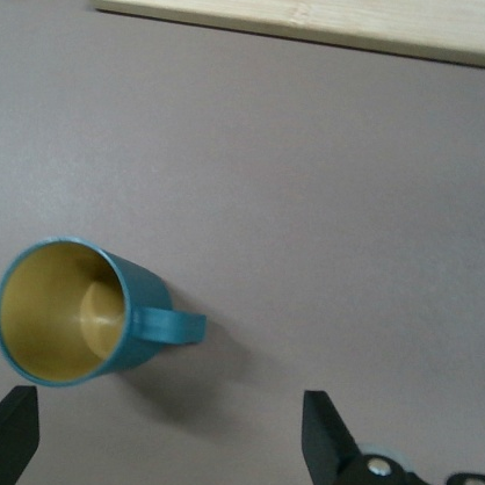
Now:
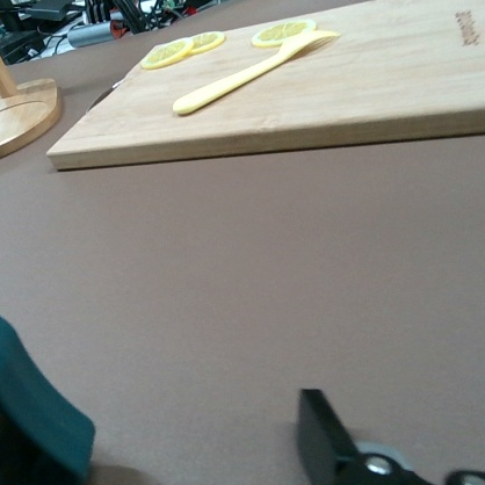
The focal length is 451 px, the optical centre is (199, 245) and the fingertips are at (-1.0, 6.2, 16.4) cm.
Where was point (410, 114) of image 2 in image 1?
[414, 41]
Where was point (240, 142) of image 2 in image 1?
[272, 28]
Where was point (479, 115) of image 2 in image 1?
[464, 54]
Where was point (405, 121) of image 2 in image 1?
[409, 45]
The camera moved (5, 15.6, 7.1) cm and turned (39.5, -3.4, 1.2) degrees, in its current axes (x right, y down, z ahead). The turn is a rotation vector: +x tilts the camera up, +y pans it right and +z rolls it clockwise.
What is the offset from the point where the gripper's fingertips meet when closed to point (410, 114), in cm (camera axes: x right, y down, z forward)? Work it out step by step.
In image 1: (414, 41)
Lens distortion: small
Without the rotation = (414, 41) rotated by (-39.5, 3.4, -1.2) degrees = (433, 362)
Shift in y = 362 - 114 = 248 px
Pixels from centre = 362 - 245 = 117 px
Depth = (focal length * move down - pixels from centre * move ahead) / shift = (451 * 15.6 - 117 * 7.1) / 248 = (7035.6 - 830.7) / 248 = 6204.9 / 248 = 25.0 cm
Right of the camera = (x - centre x) * depth / focal length = (410 - 199) * 25.0 / 451 = 11.7 cm
Down from the camera = (y - centre y) * depth / focal length = (114 - 245) * 25.0 / 451 = -7.3 cm
Offset = (right, down, depth) - fingertips = (11.7, -7.3, 25.0) - (-1.0, 6.2, 16.4) = (12.7, -13.5, 8.6) cm
Between the fingers? no
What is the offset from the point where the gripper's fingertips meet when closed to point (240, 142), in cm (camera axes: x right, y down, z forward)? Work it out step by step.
In image 1: (272, 28)
Lens distortion: small
Without the rotation = (272, 28) rotated by (-39.5, 3.4, -1.2) degrees = (293, 354)
Shift in y = 354 - 142 = 212 px
Pixels from centre = 354 - 245 = 109 px
Depth = (focal length * move down - pixels from centre * move ahead) / shift = (451 * 15.6 - 109 * 7.1) / 212 = (7035.6 - 773.9) / 212 = 6261.7 / 212 = 29.5 cm
Right of the camera = (x - centre x) * depth / focal length = (240 - 199) * 29.5 / 451 = 2.7 cm
Down from the camera = (y - centre y) * depth / focal length = (142 - 245) * 29.5 / 451 = -6.7 cm
Offset = (right, down, depth) - fingertips = (2.7, -6.7, 29.5) - (-1.0, 6.2, 16.4) = (3.7, -12.9, 13.1) cm
Between the fingers? no
